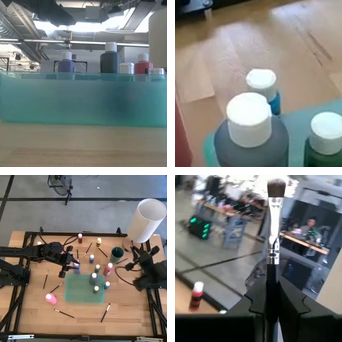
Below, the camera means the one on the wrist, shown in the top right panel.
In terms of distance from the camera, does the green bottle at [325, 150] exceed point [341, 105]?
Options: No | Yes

No

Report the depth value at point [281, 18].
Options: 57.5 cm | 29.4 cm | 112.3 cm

57.5 cm

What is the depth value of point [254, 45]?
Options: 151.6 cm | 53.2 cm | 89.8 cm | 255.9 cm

53.2 cm

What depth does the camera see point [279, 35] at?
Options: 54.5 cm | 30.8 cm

54.5 cm

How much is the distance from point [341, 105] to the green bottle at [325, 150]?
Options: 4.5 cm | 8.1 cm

8.1 cm

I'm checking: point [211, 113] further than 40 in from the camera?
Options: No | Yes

No

